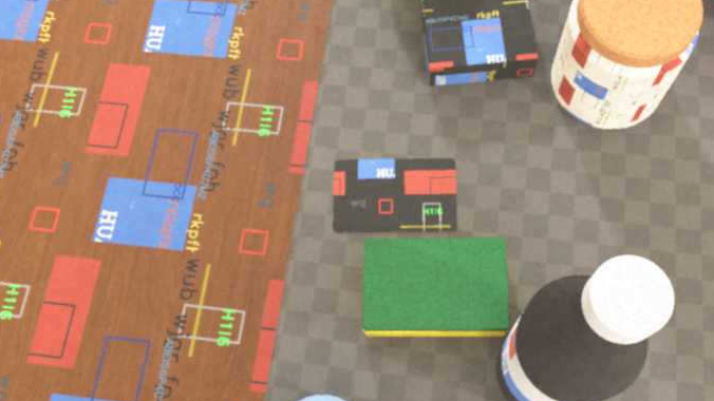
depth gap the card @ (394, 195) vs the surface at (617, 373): 206 mm
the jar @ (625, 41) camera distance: 460 mm
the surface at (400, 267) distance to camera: 506 mm
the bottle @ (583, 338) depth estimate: 316 mm
